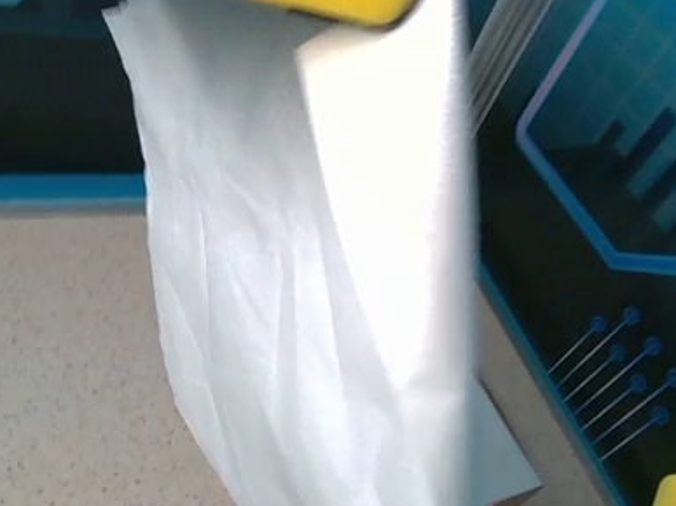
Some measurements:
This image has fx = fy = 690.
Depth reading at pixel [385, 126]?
112 millimeters
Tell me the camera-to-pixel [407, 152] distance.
110 millimeters
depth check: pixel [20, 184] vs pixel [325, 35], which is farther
pixel [20, 184]
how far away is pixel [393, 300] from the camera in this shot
112 millimeters
